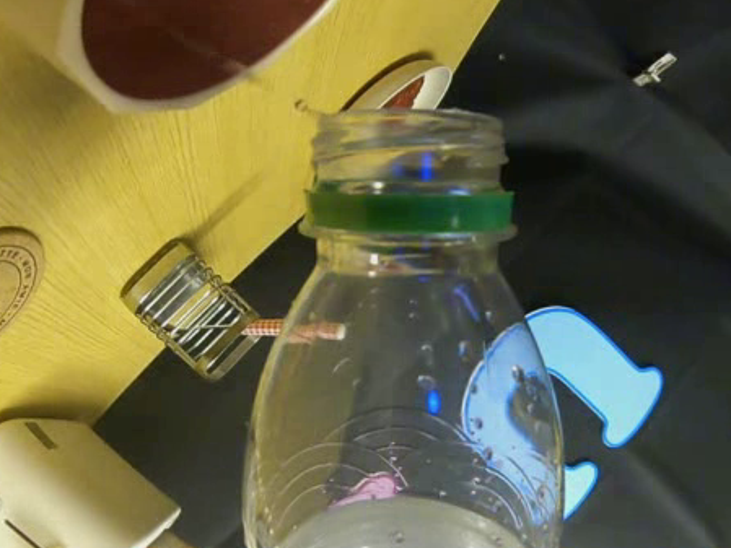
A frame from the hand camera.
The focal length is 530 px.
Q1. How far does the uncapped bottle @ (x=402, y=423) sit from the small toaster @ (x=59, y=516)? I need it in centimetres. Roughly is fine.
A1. 33 cm.

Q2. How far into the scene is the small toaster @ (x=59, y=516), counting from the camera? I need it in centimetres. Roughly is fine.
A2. 28 cm.

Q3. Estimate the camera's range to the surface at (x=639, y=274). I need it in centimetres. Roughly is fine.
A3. 85 cm.

